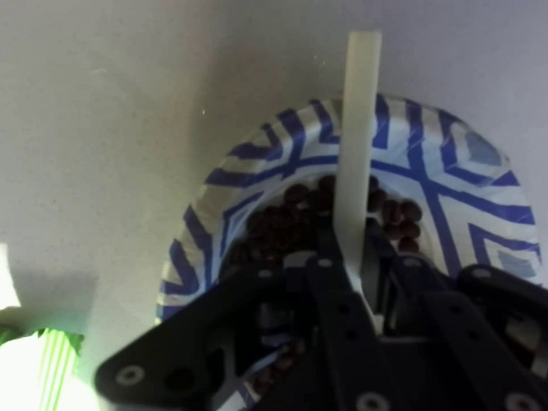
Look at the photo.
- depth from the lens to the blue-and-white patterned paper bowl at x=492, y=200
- roughly 6.6 inches
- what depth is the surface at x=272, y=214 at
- roughly 6.7 inches
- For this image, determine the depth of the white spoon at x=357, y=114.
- roughly 5.9 inches
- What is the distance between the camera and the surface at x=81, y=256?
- roughly 6.4 inches
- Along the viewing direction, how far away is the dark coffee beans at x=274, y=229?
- roughly 6.8 inches
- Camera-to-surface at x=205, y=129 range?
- roughly 6.5 inches
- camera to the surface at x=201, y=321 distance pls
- roughly 3.8 inches
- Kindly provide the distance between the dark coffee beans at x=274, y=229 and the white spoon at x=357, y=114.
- roughly 2.2 inches
